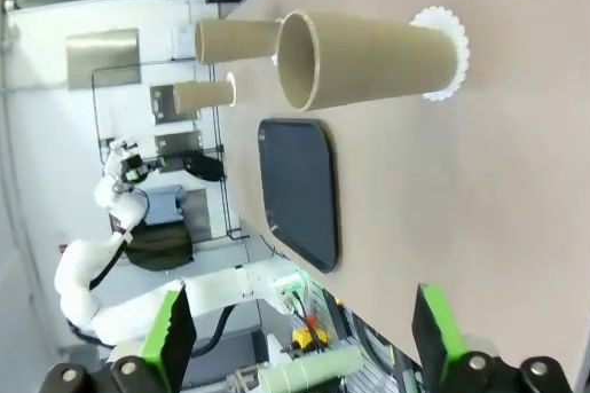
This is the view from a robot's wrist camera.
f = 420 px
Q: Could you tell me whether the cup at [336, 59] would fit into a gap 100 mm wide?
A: yes
